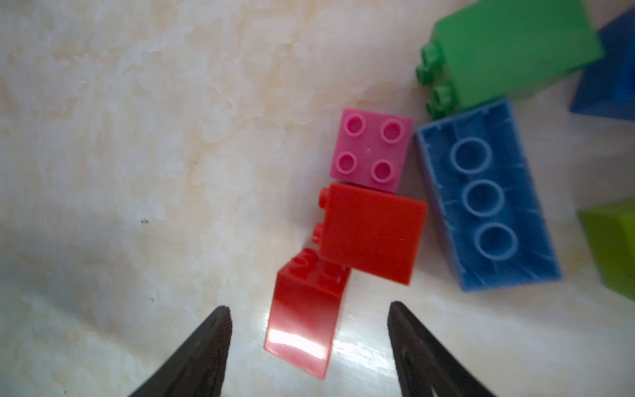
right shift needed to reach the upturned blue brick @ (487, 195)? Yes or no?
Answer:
yes
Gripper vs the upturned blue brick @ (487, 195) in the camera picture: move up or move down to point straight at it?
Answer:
up
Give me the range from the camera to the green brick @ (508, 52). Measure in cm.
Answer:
7.4cm
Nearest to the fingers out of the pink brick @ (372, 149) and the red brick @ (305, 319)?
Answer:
the red brick
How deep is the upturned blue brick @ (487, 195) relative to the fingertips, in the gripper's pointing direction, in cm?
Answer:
1.5cm
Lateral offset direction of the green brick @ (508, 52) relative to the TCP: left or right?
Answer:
right
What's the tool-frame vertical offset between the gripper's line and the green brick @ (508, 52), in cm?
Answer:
up: 9.3cm
